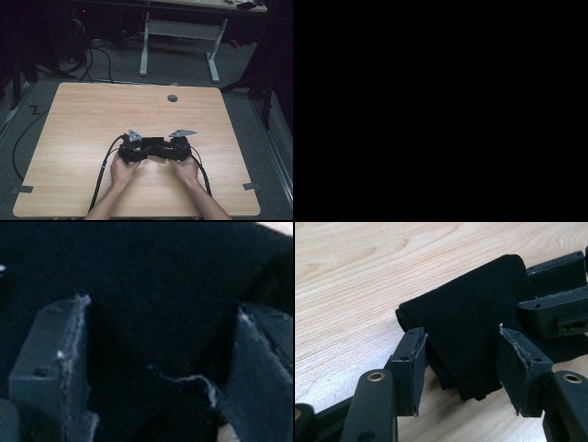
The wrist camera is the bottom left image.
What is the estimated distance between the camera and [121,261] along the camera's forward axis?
97mm

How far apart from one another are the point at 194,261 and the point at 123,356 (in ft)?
0.075

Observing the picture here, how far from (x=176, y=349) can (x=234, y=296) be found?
1.5 centimetres

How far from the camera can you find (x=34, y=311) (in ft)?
0.315

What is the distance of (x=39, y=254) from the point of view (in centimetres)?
10.2

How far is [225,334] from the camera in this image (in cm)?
9.1

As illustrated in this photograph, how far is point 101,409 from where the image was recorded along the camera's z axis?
9.0 centimetres

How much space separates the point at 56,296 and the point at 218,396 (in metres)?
0.038

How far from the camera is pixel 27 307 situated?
0.097 metres

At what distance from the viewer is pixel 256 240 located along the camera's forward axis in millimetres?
93

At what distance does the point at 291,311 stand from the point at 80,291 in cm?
5.1

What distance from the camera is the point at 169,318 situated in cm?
9.2

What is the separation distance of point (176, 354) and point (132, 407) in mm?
13

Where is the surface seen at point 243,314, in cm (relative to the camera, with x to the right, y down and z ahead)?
(1.7, -0.3, 8.7)

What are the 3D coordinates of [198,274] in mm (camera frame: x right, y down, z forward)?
(10, -11, 93)

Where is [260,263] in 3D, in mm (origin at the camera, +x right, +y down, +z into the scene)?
(21, -13, 91)

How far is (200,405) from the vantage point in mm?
92
